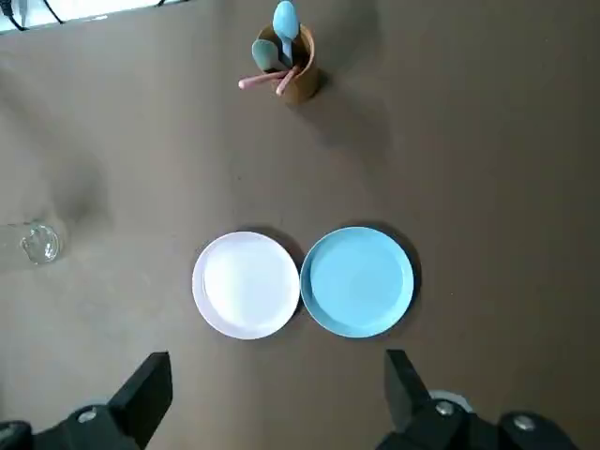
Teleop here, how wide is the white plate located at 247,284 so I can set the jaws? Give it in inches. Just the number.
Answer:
7.2
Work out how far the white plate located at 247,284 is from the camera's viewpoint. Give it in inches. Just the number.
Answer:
24.5
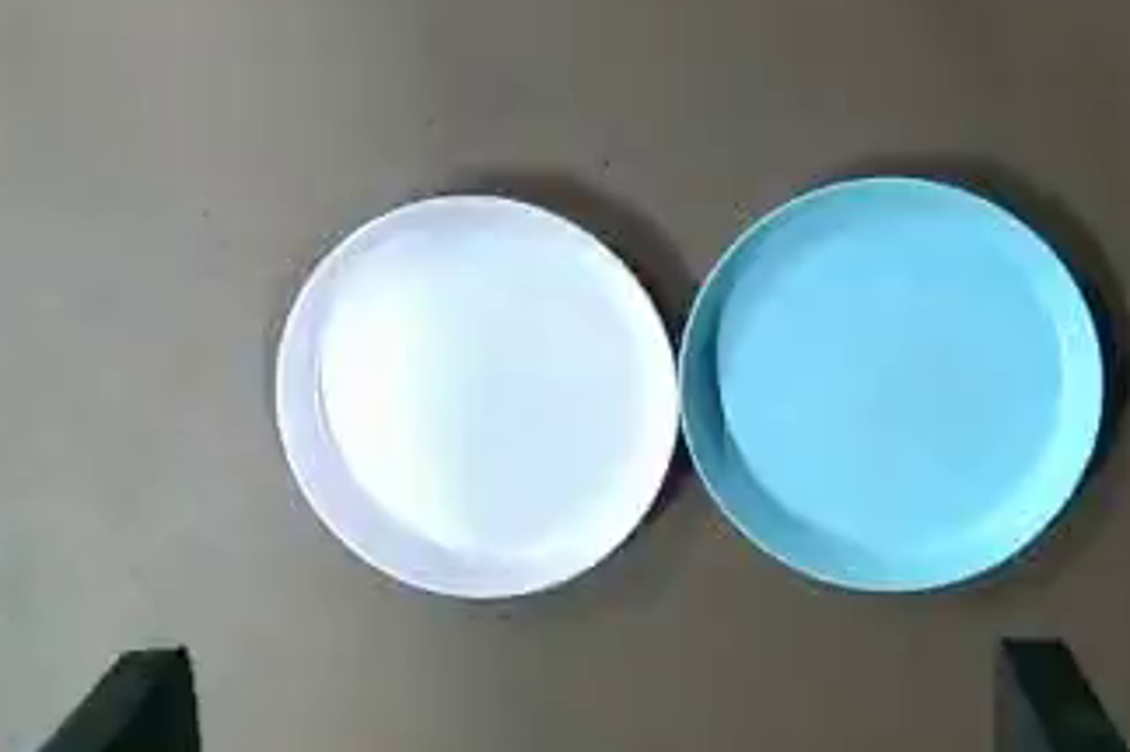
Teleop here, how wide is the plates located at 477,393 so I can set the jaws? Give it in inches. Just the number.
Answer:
7.2
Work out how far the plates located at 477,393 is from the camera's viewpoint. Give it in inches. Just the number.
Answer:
24.5
